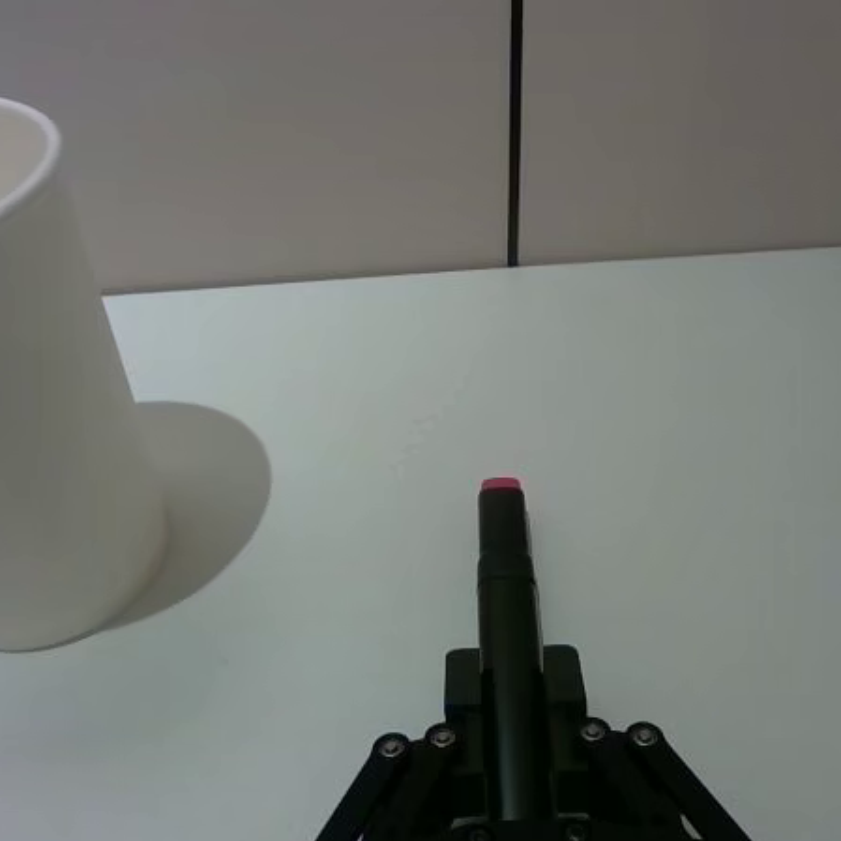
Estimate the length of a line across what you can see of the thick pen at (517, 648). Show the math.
Physical span: about 1.3 cm
Opposite edges: (480, 650), (540, 647)
Apparent span = sqrt((540 - 480)^2 + (650 - 647)^2) = 60 px
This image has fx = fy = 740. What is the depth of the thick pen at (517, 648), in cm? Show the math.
Distance from the camera = focal length * physical span / apparent span = 740 * 1.3 / 60 = 16.0 cm
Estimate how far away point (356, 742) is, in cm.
19.5
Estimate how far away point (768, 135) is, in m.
0.29
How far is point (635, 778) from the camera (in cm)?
13.1
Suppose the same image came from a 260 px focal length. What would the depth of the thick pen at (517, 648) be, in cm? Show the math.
Distance from the camera = focal length * physical span / apparent span = 260 * 1.3 / 60 = 5.6 cm
